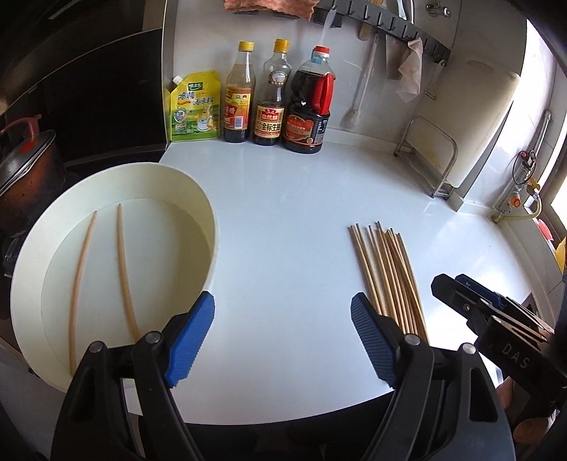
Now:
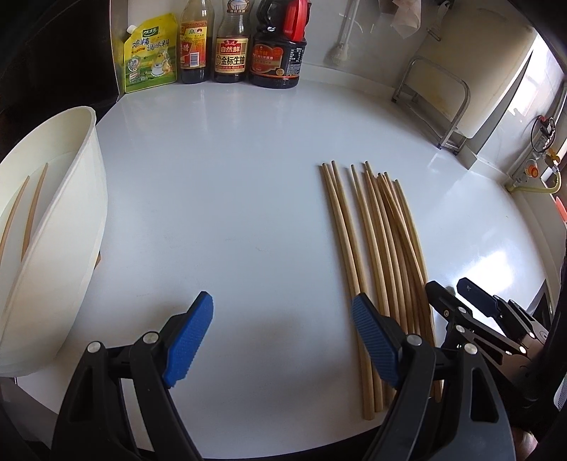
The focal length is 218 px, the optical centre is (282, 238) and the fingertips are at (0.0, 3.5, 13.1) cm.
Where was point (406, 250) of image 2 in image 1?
[408, 288]
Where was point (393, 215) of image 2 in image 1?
[398, 262]
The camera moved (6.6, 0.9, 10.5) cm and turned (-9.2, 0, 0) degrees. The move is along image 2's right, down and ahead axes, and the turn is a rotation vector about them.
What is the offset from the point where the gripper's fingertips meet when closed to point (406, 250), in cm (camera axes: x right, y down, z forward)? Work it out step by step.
Same point in image 1: (408, 288)
Lens distortion: too large to triangulate
Depth ≈ 17.5 cm
Right of the camera ≈ 11.3 cm
Down from the camera ≈ 1.1 cm
Offset = (right, down, depth) - fingertips = (11.3, 1.1, 17.5) - (0.0, 3.5, 13.1) = (11.3, -2.4, 4.4) cm
If I closed now, would that point be between the fingertips? no
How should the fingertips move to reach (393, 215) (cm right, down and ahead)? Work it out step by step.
Same point in image 1: (398, 262)
Lens distortion: too large to triangulate
Depth ≈ 19.8 cm
Right of the camera ≈ 11.2 cm
Down from the camera ≈ -2.3 cm
Offset = (right, down, depth) - fingertips = (11.2, -2.3, 19.8) - (0.0, 3.5, 13.1) = (11.2, -5.8, 6.7) cm
If I closed now, would that point be between the fingertips? no
